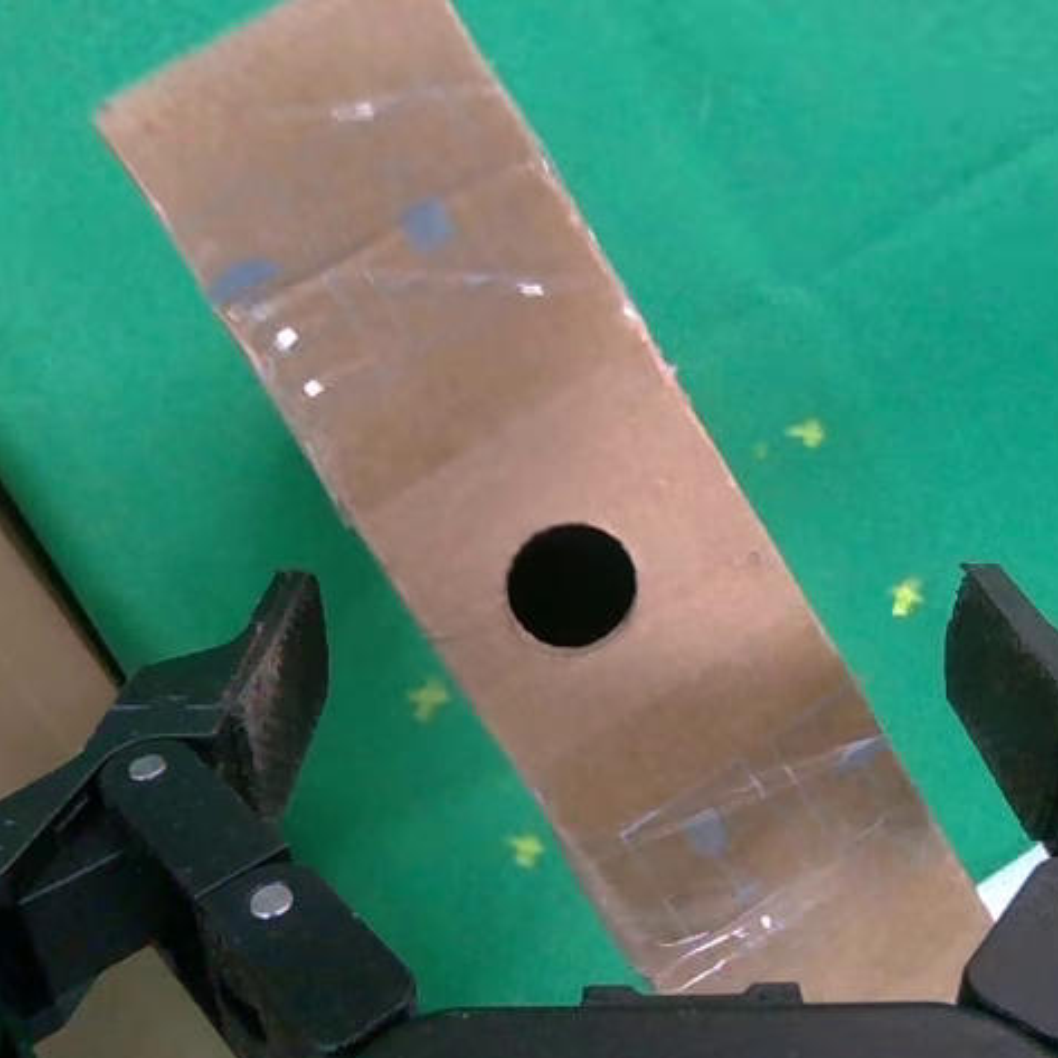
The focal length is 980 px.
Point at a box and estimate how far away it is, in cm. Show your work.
Position in the image: (473, 379)
Opposite edges: (416, 619), (707, 436)
Apparent span = √((707 − 416)² + (619 − 436)²) = 344 px
Physical span ≈ 5.0 cm
Depth = focal length × physical span / apparent span = 980 × 5.0 / 344 = 14.2 cm
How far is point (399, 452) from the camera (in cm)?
14.0
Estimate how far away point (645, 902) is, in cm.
14.7
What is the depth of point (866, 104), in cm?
39.7
